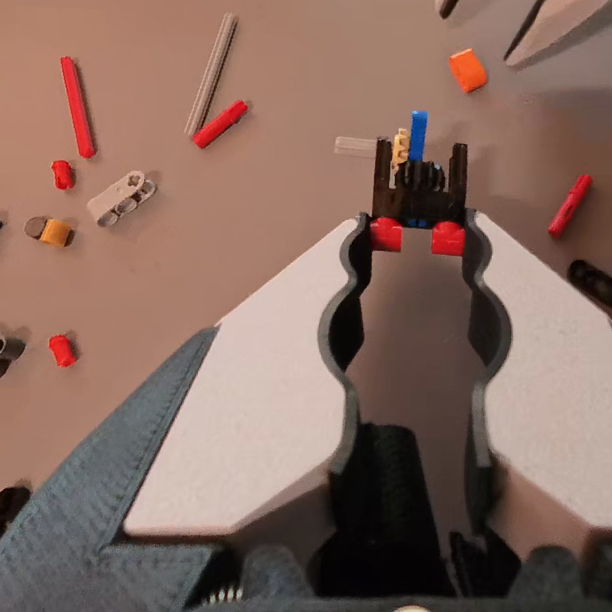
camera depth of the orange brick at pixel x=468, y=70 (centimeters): 17.8
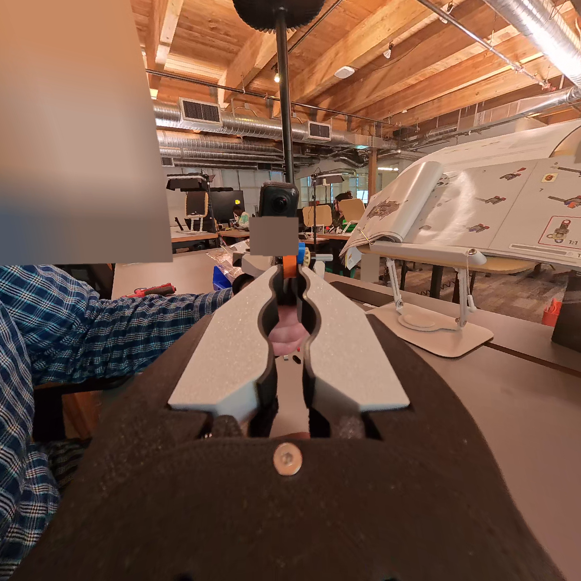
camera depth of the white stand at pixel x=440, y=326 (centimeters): 50.7
